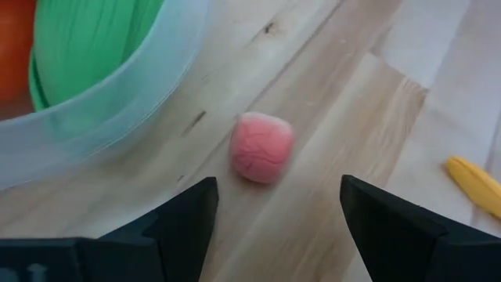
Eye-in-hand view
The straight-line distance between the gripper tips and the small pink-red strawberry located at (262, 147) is 0.8 in.
